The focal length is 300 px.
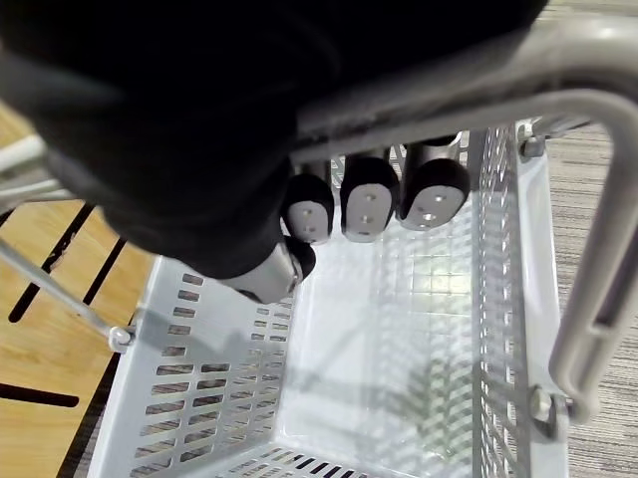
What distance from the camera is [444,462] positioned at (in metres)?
0.295

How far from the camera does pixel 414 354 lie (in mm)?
333

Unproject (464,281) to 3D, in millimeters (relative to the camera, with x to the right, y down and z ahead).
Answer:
(171, 34, 337)

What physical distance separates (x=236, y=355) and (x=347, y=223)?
0.796 ft

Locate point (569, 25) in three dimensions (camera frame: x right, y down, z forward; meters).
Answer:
(0.036, -0.032, 0.041)

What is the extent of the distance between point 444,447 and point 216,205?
1.144 ft

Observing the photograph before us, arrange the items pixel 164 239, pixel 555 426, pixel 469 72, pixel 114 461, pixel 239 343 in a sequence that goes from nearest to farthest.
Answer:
pixel 469 72
pixel 164 239
pixel 555 426
pixel 114 461
pixel 239 343

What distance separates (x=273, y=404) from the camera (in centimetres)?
35.0

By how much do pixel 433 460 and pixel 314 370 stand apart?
147mm

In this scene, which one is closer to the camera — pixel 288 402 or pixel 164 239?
pixel 164 239

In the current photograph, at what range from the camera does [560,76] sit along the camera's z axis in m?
0.043

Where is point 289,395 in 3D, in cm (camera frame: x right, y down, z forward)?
(-2.5, 17.3, 35.9)

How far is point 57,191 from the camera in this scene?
79 mm

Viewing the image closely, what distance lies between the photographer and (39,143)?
0.066m

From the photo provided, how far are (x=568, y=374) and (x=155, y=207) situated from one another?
114 millimetres

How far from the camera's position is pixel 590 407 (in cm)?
9.2

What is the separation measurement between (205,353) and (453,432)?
0.836ft

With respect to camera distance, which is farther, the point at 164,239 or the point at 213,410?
the point at 213,410

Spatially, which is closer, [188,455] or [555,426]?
[555,426]

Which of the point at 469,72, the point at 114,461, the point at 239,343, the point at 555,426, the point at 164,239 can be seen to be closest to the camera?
the point at 469,72

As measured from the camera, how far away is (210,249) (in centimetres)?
7.5

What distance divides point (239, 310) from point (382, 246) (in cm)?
19.0

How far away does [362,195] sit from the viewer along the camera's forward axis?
9.4 centimetres
